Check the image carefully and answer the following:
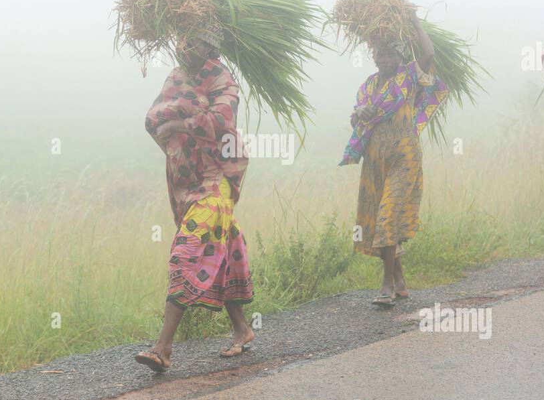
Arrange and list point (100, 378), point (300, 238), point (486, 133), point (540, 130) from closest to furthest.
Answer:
point (100, 378) → point (300, 238) → point (540, 130) → point (486, 133)

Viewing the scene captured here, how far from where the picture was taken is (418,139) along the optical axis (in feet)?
23.0

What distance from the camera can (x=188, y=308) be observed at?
5.78 m

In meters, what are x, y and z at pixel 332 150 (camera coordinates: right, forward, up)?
(1.84, 26.69, 1.51)

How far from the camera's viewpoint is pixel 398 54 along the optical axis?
690cm

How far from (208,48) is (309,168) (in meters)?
14.0

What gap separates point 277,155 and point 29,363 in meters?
17.3

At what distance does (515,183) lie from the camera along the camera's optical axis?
11449 mm

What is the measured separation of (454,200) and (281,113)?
442cm

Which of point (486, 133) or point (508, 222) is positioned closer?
point (508, 222)

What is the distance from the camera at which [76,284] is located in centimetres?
664

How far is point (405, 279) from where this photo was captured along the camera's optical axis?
25.6 ft

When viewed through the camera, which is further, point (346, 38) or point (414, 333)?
point (346, 38)

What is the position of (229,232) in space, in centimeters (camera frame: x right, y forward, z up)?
(-27, 548, -20)

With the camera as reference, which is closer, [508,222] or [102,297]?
[102,297]

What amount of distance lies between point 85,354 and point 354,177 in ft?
28.0

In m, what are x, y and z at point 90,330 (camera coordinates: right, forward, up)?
(-1.27, 6.14, -0.91)

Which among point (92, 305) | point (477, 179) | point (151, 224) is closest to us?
point (92, 305)

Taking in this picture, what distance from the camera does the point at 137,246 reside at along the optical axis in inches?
319

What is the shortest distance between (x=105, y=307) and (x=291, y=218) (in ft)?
11.9

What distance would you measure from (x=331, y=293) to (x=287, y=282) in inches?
15.7

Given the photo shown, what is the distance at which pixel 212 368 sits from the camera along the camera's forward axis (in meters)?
5.17

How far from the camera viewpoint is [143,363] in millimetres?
4912
